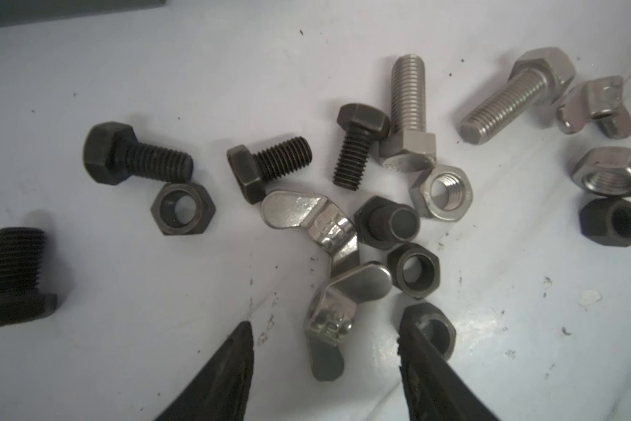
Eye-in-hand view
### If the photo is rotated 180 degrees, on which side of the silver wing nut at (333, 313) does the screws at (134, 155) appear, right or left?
Right.

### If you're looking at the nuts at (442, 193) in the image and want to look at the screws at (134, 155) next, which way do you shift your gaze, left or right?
Left.

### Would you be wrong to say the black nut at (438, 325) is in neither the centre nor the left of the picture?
No.

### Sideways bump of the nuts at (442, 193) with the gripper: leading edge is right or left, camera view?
Right.

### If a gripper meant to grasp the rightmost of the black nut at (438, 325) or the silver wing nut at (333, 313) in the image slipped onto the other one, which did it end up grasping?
The silver wing nut.

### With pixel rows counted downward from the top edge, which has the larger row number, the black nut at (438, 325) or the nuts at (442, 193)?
The black nut.

